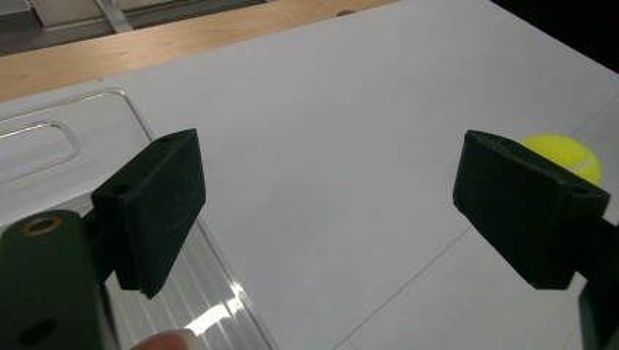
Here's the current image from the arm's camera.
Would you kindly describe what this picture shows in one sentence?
Two dark gripper jaws are held open over a white surface, with a clear plastic item on the left and a yellow tennis ball partly hidden behind the right jaw.

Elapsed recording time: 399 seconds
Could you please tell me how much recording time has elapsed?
The elapsed recording time is 399 seconds.

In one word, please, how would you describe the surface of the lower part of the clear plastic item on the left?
Ridged

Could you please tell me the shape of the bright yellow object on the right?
Round, like a ball

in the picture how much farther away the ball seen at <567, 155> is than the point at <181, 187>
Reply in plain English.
About 145 mm.

